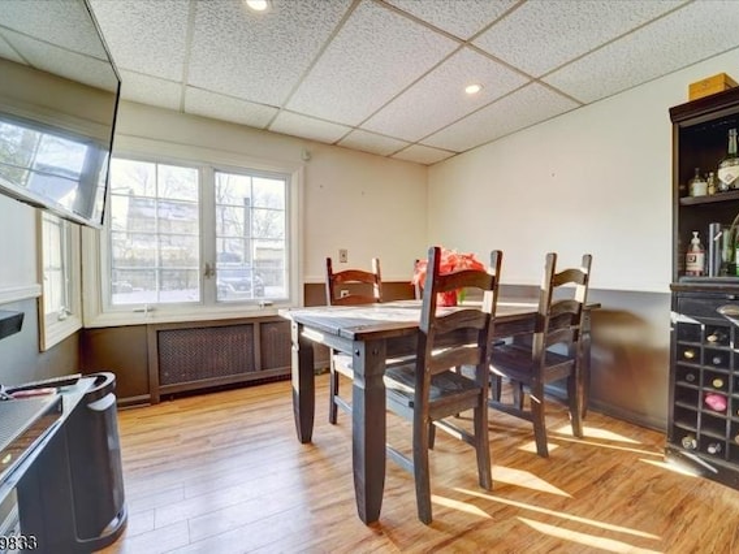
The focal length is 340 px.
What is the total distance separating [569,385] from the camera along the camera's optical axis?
2.08 m

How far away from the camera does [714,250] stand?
173 cm

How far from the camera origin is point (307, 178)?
11.4 ft

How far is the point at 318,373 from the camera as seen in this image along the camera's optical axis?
136 inches

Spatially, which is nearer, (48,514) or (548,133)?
(48,514)

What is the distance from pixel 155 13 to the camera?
1725 mm

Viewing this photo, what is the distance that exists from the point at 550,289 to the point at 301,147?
105 inches

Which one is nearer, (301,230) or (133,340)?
(133,340)

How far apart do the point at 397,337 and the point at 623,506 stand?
1.27 m

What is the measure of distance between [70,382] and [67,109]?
3.52ft

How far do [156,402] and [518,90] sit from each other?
142 inches

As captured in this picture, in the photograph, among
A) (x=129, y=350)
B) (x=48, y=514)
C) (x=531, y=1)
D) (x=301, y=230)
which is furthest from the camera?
(x=301, y=230)

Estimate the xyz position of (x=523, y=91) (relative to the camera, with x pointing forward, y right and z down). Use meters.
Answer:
(2.42, 1.11, -1.33)

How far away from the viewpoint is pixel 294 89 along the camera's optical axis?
2.45 m

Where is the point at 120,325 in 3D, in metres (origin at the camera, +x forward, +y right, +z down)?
(2.72, -1.91, 0.37)

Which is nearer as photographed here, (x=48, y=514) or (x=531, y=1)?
(x=48, y=514)

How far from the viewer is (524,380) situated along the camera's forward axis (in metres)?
1.95

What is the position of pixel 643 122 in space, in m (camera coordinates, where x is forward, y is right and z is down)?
(2.27, 1.86, -1.05)

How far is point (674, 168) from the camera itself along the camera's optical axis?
179cm

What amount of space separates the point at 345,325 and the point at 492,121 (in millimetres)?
2393

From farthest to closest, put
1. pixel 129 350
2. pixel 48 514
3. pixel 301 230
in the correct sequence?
pixel 301 230 > pixel 129 350 > pixel 48 514

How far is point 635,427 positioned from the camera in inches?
88.7

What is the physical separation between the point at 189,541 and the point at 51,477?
0.54 metres
